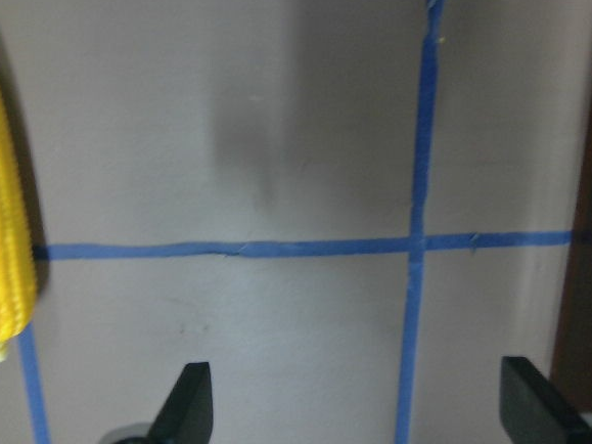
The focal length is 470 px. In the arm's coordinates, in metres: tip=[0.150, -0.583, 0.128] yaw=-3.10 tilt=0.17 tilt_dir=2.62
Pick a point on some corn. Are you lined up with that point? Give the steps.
Corn: pixel (9, 262)
Spot straight below the gripper: (305, 251)
Gap right in the image ≈ -0.164 m
Gap up in the image ≈ 0.007 m (as if seen from straight overhead; perspective puts the point's pixel below the landing spot)
Image right, in the arm's axes = (cos(yaw), sin(yaw)) = (cos(-3.10), sin(-3.10)) = (-0.999, -0.042)
Image up, in the arm's axes = (-sin(yaw), cos(yaw)) = (0.042, -0.999)
Move = gap right · image right + gap up · image up = -0.164 · (-0.999, -0.042) + 0.007 · (0.042, -0.999) = (0.164, 0.000) m
Target = tip + move = (0.150, -0.583) + (0.164, 0.000) = (0.314, -0.583) m
Length of the move = √(0.164² + 0.000²) = 0.164 m
Lined up (within 0.02 m)? 0.164 ≥ 0.02, so no
